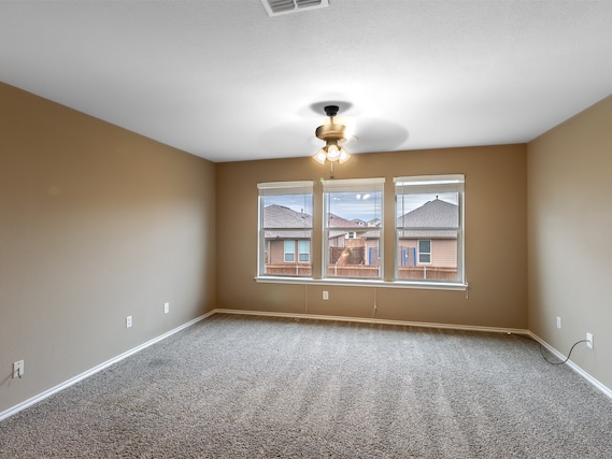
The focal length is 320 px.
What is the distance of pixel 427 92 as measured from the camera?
8.52 feet

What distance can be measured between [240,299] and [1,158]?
3473 mm

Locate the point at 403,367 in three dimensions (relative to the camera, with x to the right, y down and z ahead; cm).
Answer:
(96, 135, 319)

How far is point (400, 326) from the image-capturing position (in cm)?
447

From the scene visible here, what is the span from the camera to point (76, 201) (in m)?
2.87

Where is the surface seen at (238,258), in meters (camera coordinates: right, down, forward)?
(-1.09, 0.47, 5.13)

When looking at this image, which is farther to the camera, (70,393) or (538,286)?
(538,286)

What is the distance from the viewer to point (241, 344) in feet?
12.3

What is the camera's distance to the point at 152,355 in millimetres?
3433

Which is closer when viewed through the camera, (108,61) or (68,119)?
(108,61)

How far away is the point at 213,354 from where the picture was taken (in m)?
3.46

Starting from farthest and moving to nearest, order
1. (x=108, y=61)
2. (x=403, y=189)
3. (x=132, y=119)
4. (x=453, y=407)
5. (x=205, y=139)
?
1. (x=403, y=189)
2. (x=205, y=139)
3. (x=132, y=119)
4. (x=453, y=407)
5. (x=108, y=61)

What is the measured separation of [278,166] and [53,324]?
3.40 m

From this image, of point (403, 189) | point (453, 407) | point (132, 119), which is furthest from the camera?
point (403, 189)

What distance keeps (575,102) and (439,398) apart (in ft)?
9.11

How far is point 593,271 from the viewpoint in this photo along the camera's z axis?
2.90m

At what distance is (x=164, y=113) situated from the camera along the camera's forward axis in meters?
3.01

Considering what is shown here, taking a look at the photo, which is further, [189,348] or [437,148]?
[437,148]

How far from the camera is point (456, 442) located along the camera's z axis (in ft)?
6.85

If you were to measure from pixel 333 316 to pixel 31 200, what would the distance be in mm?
3786

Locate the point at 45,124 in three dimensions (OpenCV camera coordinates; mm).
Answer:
(-2165, -876, 2605)

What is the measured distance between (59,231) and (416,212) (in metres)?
4.15

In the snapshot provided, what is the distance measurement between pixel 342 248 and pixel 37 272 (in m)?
3.60
